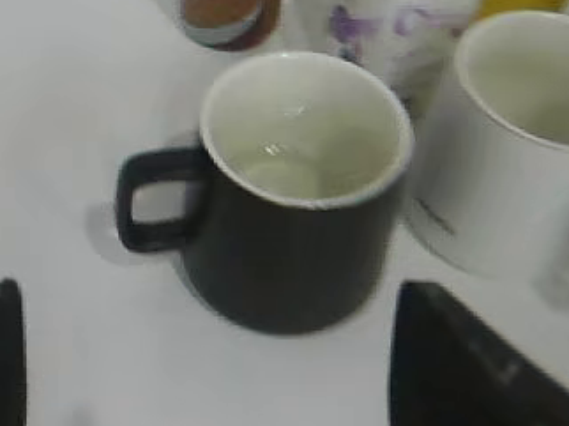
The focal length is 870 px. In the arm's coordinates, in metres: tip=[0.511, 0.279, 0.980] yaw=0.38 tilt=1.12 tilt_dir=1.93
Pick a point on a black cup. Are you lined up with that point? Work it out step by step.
Black cup: pixel (297, 167)
Where the gripper would land, going straight down: below the image
Offset right in the image ≈ 0.055 m
Offset up in the image ≈ 0.194 m
Image right, in the arm's axes = (cos(yaw), sin(yaw)) = (cos(0.38), sin(0.38)) = (0.929, 0.371)
Image up, in the arm's axes = (-sin(yaw), cos(yaw)) = (-0.371, 0.929)
Move = offset right × image right + offset up × image up = 0.055 × (0.929, 0.371) + 0.194 × (-0.371, 0.929) = (-0.021, 0.201) m
Goal = tip + move = (0.511, 0.279) + (-0.021, 0.201) = (0.490, 0.480) m
Distance to move = √((-0.021)² + 0.201²) = 0.202 m
Lined up (within 0.02 m)? 0.202 ≥ 0.02, so no
